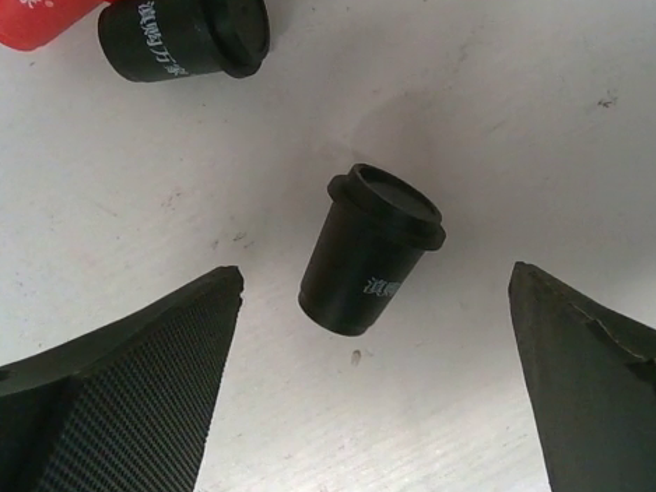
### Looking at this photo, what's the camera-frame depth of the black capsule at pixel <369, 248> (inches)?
~5.9in

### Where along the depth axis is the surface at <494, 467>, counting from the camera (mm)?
~178mm

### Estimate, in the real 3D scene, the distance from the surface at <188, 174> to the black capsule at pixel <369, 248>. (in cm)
~7.3cm

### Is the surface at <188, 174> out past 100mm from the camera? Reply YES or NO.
YES

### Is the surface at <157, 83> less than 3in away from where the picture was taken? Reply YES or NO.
NO

